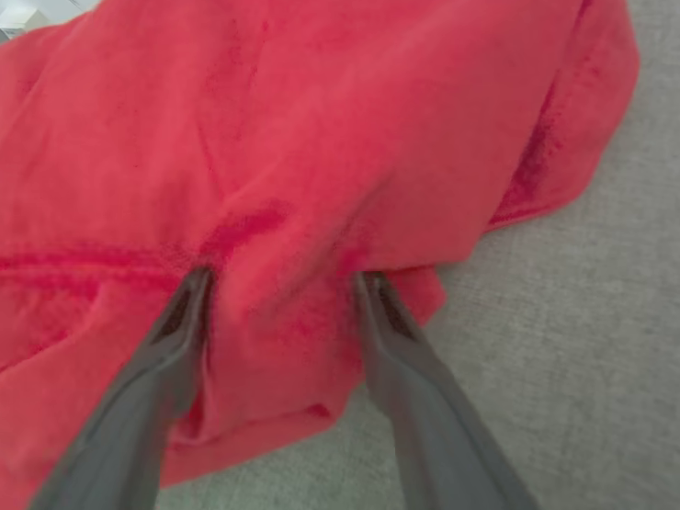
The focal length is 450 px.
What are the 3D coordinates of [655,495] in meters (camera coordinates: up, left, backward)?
(-0.044, -0.057, -0.084)

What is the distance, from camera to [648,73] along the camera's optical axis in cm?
12.7

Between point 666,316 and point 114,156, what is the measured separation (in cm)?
13.8

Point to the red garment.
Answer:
(277, 121)

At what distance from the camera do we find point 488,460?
0.066 metres

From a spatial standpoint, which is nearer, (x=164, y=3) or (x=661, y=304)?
(x=661, y=304)

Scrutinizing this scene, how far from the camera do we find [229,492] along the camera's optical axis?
95 mm

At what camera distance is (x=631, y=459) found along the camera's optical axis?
0.087 metres

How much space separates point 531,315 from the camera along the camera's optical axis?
10.1 cm

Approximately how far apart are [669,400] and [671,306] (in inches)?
0.77

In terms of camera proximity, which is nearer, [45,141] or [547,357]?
[547,357]

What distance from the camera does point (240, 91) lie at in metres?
0.123

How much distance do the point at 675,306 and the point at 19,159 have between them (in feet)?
0.554

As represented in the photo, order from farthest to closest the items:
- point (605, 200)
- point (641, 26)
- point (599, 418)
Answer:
point (641, 26)
point (605, 200)
point (599, 418)

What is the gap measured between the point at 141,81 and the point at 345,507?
0.123 m

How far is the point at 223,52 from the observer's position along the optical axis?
124mm

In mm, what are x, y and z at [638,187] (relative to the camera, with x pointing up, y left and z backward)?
(16, -69, -112)

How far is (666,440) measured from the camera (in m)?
0.088
